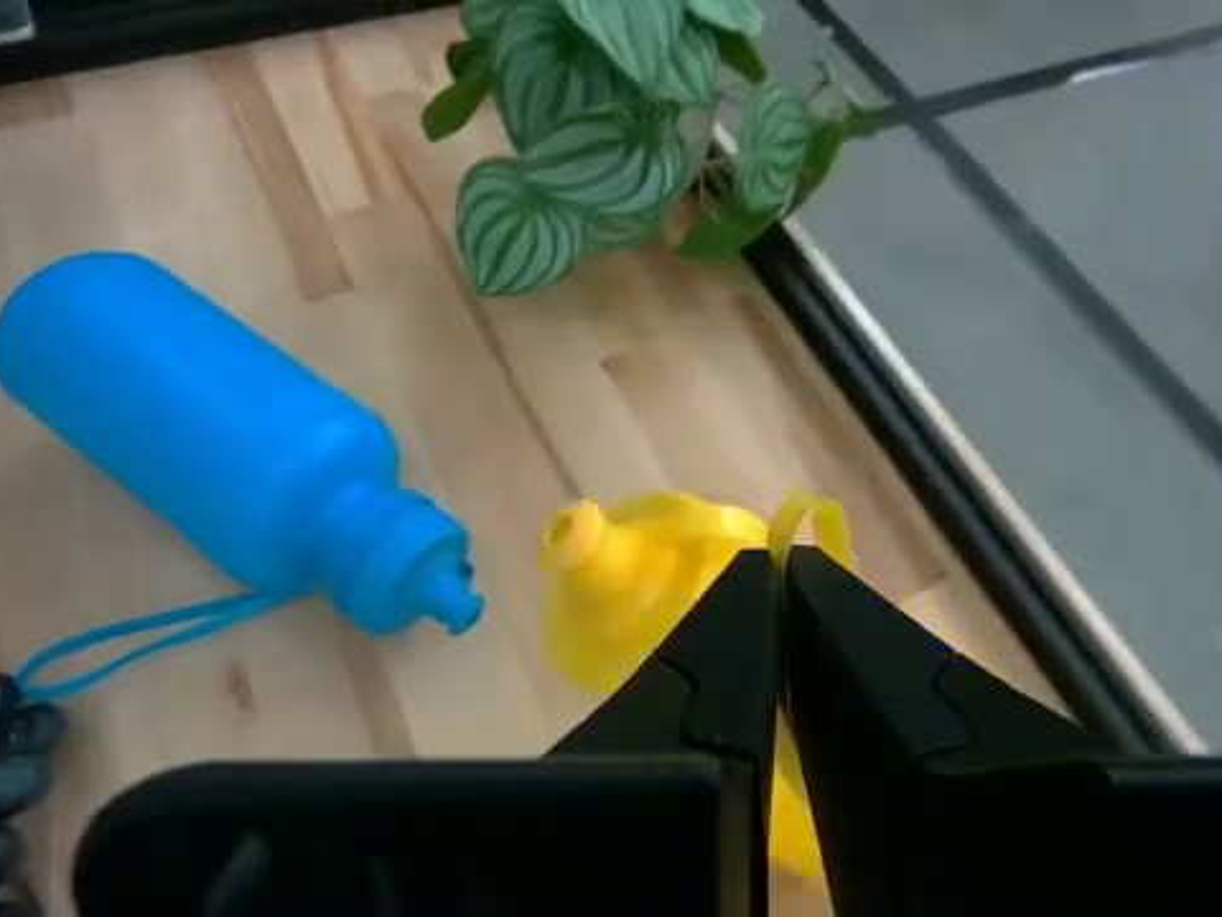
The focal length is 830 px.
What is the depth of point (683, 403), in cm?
38.6
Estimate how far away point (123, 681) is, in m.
0.292
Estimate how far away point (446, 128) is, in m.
0.381
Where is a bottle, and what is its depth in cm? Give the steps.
Pixel: (192, 408)
Edge pixels: (14, 296), (479, 616)
Size in pixels = sqrt((479 - 14)^2 + (616 - 296)^2) = 564 px
True size ≈ 19.8 cm
Distance from the camera = focal length * true size / size in pixels = 830 * 19.8 / 564 = 29.1 cm
